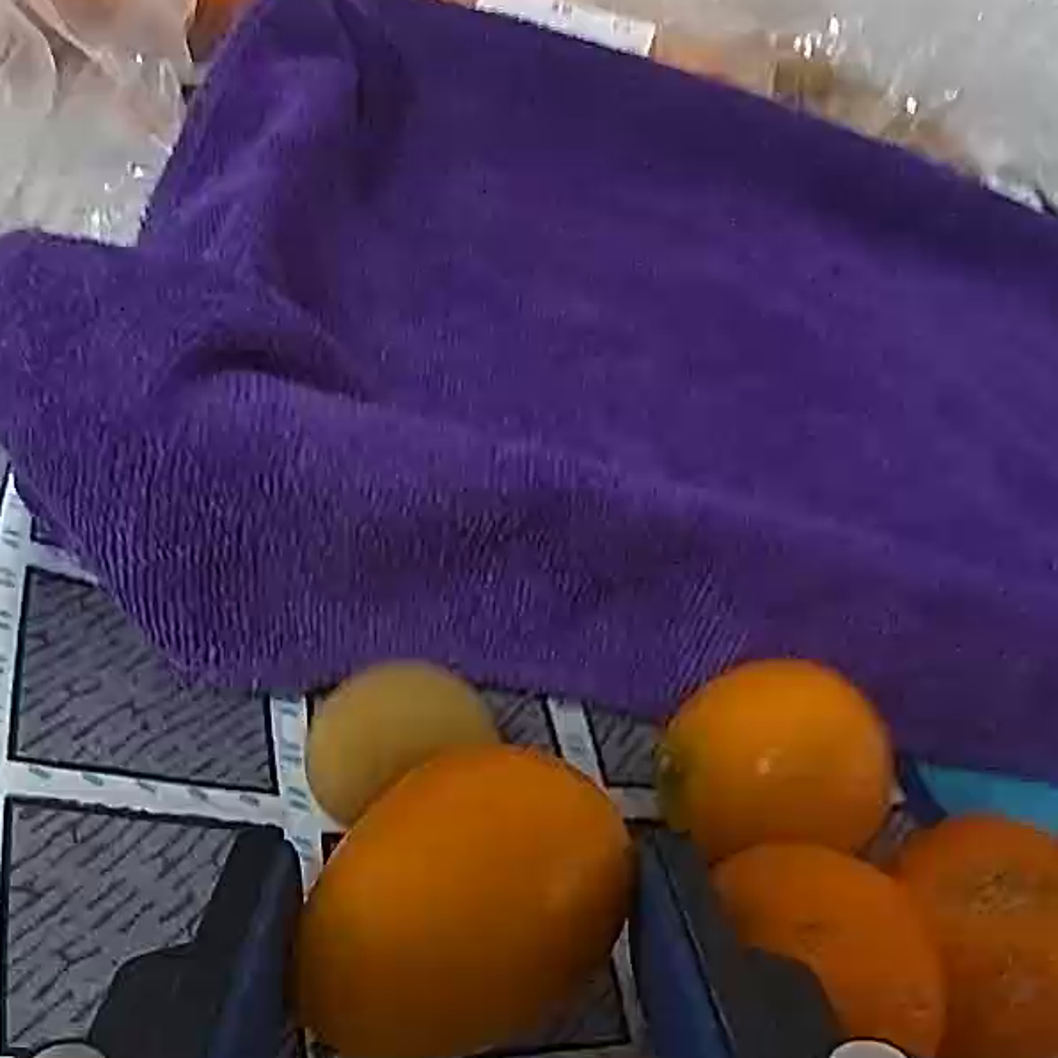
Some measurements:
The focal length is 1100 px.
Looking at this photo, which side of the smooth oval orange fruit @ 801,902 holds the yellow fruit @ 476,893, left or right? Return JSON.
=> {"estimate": "left"}
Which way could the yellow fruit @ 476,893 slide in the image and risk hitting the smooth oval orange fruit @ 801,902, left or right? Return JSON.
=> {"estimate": "right"}
